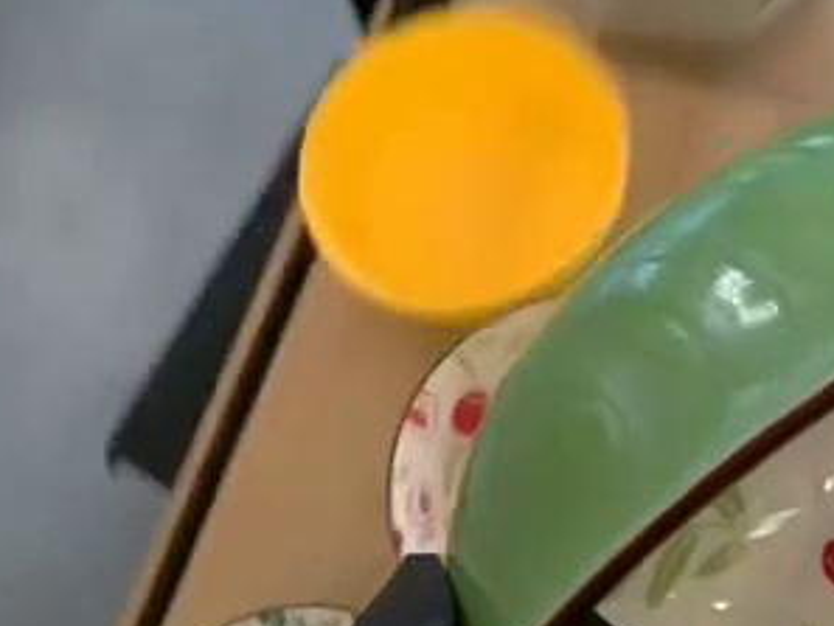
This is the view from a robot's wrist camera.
the yellow bowl width, estimated (cm): 12.0
the yellow bowl depth (cm): 35.4
